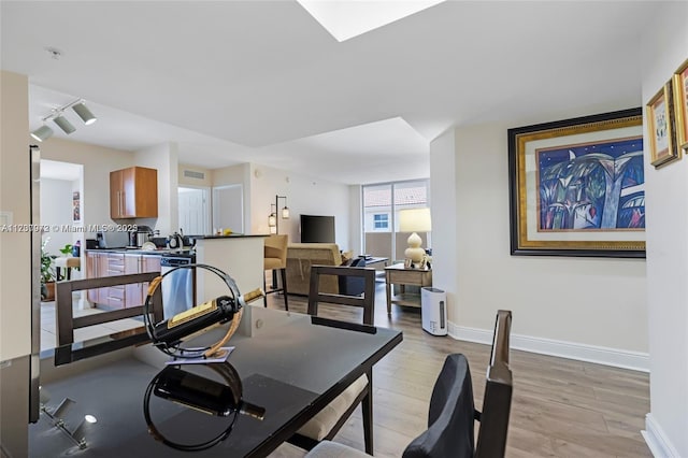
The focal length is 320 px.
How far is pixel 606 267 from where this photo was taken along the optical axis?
2.73m

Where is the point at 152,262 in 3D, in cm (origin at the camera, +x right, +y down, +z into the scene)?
(-230, 41, 382)

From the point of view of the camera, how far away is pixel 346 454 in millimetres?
1000

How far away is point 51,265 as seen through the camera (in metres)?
5.39

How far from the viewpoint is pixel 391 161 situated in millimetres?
6359

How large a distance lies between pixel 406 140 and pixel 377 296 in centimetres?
265

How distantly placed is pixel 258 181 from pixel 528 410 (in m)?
5.72

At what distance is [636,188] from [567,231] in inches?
22.8

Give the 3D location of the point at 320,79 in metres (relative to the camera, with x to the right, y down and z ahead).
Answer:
(-0.16, -1.05, 2.22)

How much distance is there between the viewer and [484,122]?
10.4 ft

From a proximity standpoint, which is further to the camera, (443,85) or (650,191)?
(443,85)

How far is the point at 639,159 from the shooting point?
8.47 ft

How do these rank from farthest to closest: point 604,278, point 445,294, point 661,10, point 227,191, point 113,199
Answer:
point 227,191 → point 113,199 → point 445,294 → point 604,278 → point 661,10

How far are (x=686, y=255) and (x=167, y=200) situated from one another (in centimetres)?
542

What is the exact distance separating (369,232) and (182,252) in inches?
245

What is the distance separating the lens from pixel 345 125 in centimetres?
322

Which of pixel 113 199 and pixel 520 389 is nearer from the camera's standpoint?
pixel 520 389

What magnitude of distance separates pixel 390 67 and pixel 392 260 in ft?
23.0

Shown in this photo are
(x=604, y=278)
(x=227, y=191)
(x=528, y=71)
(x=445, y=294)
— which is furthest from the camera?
(x=227, y=191)

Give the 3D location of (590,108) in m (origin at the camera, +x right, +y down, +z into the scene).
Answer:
(2.15, -1.05, 2.78)

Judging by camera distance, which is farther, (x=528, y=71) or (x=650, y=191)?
(x=528, y=71)

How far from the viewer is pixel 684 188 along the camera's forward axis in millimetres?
1343

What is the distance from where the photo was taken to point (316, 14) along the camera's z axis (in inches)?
63.0
